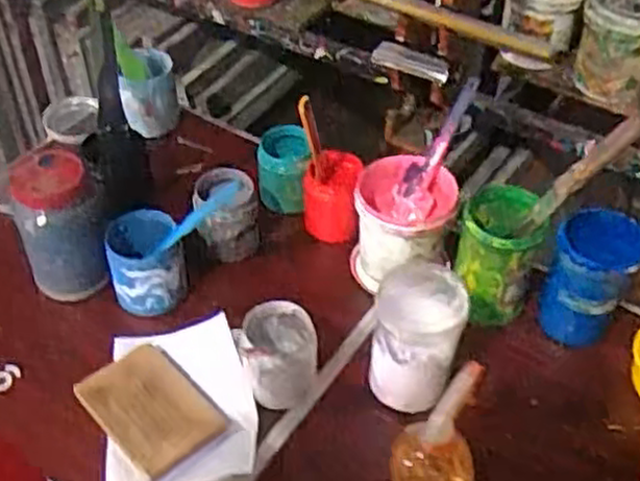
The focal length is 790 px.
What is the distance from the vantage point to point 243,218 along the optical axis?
997 millimetres

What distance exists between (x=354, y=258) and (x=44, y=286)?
0.39 meters

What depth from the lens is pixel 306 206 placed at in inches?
41.66

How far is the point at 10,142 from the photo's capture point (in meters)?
1.74

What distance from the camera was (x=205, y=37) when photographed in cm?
143.2

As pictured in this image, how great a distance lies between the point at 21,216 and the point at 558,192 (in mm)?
609

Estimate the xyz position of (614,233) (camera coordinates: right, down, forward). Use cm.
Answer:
(33.4, -0.8, 89.2)

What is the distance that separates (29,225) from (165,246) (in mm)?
152

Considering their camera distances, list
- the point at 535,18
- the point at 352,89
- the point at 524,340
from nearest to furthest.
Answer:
the point at 524,340, the point at 535,18, the point at 352,89

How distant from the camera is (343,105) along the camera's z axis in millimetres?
1445

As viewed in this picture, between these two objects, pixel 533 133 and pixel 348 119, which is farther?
pixel 348 119

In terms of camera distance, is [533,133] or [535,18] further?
[533,133]

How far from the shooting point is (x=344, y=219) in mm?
1052

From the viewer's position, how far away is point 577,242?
898mm

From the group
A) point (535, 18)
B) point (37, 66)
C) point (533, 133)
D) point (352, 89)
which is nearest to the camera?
point (535, 18)

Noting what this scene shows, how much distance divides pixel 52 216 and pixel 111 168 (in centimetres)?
25.2

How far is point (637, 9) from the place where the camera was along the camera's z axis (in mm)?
1076

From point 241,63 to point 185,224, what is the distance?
0.58 metres

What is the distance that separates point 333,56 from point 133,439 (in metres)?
0.67

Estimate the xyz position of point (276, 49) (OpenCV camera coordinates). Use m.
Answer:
(-0.074, -0.328, 1.377)

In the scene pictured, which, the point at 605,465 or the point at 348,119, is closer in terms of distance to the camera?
the point at 605,465

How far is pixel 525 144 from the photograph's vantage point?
1294 millimetres

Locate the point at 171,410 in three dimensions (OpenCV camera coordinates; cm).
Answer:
(-16.5, 18.9, 87.7)
